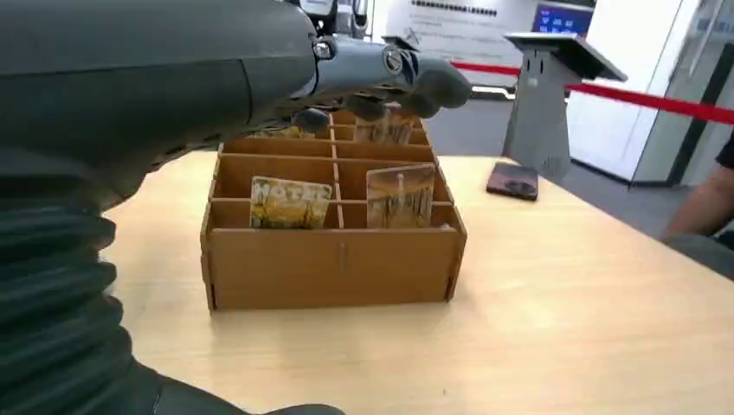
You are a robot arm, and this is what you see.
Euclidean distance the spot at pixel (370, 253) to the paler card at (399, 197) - 5.2 centimetres
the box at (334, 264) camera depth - 30.0 centimetres
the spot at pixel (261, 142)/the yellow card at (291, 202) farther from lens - the spot at pixel (261, 142)
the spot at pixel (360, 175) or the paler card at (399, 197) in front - the paler card at (399, 197)
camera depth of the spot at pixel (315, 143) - 35.8 centimetres
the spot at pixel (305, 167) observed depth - 34.2 centimetres
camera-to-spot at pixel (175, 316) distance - 28.9 centimetres
